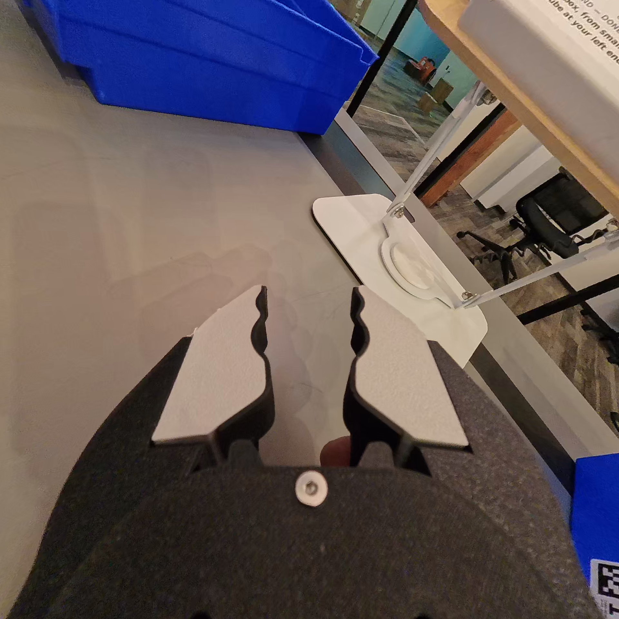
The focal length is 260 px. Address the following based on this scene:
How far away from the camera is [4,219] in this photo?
0.136m

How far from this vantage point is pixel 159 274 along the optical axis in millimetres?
161

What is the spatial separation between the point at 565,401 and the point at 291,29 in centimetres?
50.7

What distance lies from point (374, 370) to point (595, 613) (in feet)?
0.176

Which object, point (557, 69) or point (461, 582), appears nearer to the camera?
point (461, 582)

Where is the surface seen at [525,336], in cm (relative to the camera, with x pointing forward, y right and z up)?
(37.0, 30.7, -3.8)

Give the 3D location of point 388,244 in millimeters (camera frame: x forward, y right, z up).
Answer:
(295, 90, 73)

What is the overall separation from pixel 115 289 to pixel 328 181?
26.4 centimetres

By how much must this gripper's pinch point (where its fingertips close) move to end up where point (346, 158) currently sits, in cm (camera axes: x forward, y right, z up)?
(23.2, 5.3, 20.7)

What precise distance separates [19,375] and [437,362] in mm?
167

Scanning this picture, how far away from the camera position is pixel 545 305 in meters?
1.491

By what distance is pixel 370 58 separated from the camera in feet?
0.983

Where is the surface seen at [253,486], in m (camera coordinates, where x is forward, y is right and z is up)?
(0.049, -0.011, -0.034)

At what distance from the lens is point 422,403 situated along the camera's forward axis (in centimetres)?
7.0

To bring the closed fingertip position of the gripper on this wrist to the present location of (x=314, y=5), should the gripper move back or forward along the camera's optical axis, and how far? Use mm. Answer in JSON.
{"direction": "forward", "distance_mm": 182}

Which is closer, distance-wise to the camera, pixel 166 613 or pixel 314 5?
pixel 166 613

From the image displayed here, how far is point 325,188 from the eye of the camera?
307 millimetres

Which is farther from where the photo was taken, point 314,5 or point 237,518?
point 314,5

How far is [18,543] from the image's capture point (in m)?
0.091

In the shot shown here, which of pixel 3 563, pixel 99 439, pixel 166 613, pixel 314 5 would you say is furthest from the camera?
pixel 314 5

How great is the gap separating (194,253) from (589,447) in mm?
470

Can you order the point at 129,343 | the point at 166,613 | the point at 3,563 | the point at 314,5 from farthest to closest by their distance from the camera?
1. the point at 314,5
2. the point at 129,343
3. the point at 3,563
4. the point at 166,613

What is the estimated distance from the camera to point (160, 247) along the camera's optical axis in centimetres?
17.1

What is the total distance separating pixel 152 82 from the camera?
0.208 meters

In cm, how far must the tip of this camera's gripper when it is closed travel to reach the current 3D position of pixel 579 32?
22.5

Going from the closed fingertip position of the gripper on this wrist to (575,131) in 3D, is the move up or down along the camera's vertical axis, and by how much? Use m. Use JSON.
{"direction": "up", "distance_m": 0.093}

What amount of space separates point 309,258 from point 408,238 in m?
0.163
